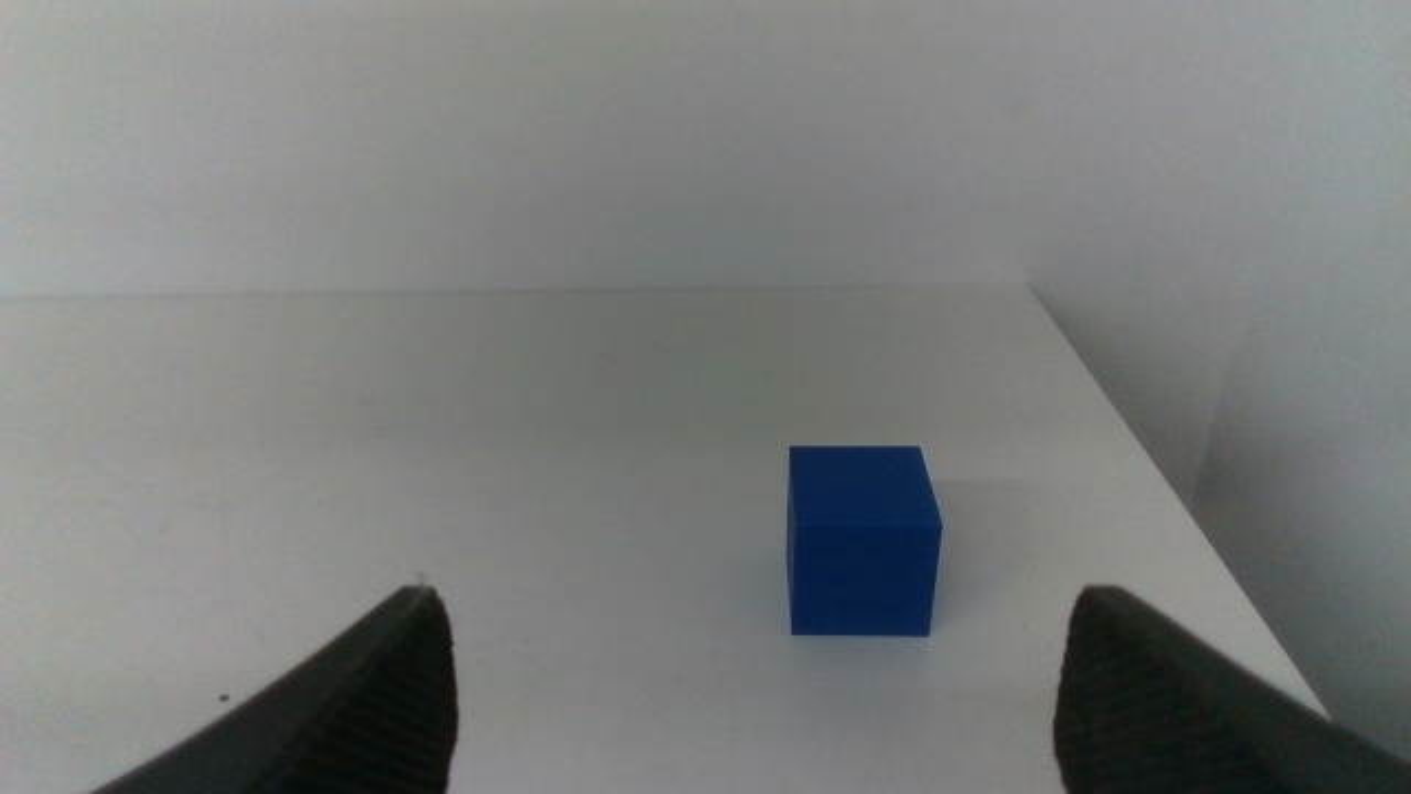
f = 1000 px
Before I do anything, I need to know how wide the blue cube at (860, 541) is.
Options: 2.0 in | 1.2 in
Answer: 2.0 in
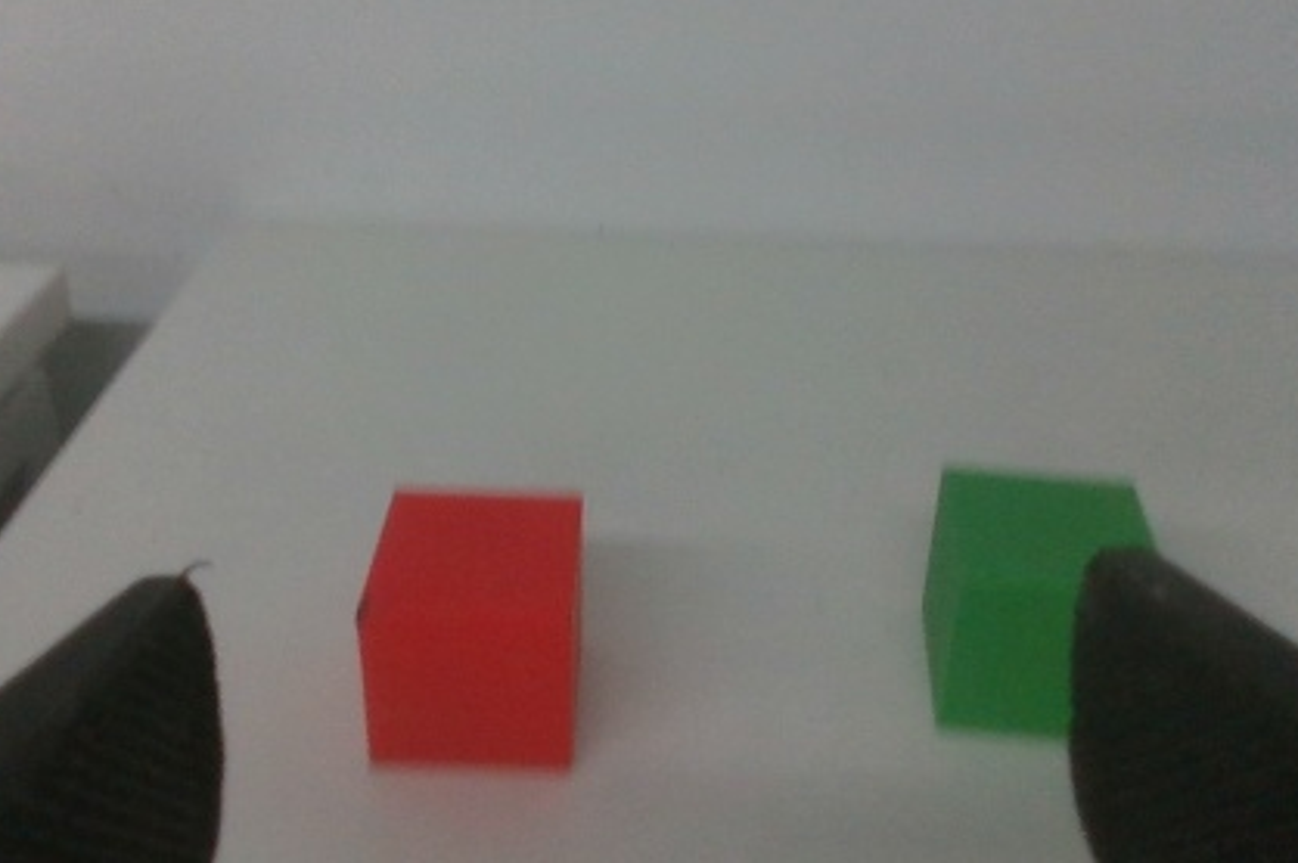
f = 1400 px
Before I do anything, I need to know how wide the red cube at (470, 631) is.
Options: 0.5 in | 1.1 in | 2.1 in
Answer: 2.1 in
